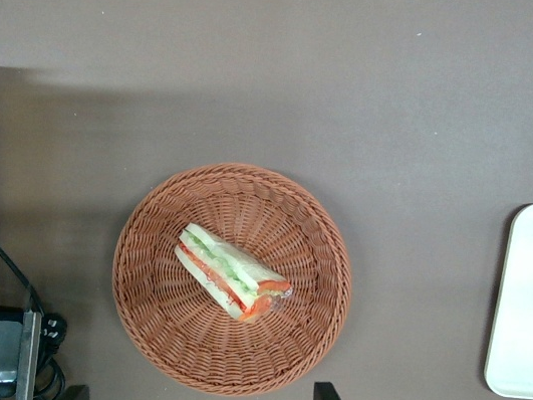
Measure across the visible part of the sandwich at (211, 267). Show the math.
Physical size ≈ 14.3 cm
Opposite edges: (176, 245), (274, 307)
Size in the image = √((274 - 176)² + (307 - 245)²) = 116 px
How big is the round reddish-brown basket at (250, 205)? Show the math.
Physical size ≈ 28.9 cm
Opposite edges: (113, 279), (350, 279)
Size in the image = 350 - 113 = 237 px
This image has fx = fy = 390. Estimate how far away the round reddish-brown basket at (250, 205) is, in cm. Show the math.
Distance = focal length · physical size / size in the image = 390 · 28.9 / 237 = 47.6 cm
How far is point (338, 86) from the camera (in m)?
0.485
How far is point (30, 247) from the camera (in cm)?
53.8
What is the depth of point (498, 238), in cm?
50.2
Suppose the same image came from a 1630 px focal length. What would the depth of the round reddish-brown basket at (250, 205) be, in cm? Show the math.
Distance = focal length · physical size / size in the image = 1630 · 28.9 / 237 = 198.8 cm
